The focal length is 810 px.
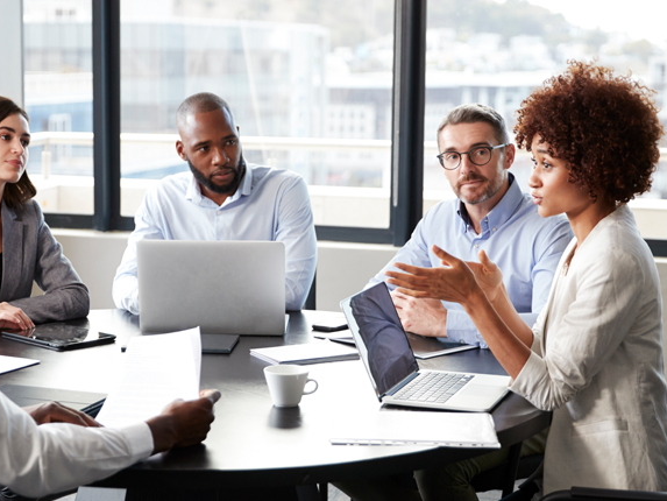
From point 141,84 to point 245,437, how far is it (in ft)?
10.1

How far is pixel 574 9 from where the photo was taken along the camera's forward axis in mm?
3637

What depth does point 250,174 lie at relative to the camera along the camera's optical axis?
2851 mm

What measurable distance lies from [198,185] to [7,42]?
71.1 inches

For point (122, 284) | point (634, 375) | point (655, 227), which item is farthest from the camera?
point (655, 227)

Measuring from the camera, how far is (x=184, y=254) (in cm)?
197

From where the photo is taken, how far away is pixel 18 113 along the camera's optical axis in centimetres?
255

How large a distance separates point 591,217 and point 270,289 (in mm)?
780

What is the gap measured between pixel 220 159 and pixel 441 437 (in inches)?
63.5

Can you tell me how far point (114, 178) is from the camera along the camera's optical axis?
4.07 meters

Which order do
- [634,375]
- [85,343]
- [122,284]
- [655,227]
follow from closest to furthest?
[634,375] → [85,343] → [122,284] → [655,227]

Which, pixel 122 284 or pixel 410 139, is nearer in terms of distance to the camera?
pixel 122 284

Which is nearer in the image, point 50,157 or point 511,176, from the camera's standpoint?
point 511,176

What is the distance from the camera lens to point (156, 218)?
2856 millimetres

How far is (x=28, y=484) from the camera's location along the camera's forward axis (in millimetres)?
1069

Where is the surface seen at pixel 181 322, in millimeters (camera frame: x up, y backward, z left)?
(-183, -2059, 390)

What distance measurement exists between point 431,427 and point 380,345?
28cm

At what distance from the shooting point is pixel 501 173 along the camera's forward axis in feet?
8.24

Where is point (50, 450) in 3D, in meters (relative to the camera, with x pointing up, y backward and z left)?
(-0.27, -1.09, 0.39)

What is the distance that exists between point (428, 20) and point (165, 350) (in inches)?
97.1

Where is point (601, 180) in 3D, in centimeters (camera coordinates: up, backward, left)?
(14, -165, -52)

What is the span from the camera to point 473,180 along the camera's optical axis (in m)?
2.50

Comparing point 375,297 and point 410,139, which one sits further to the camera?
point 410,139
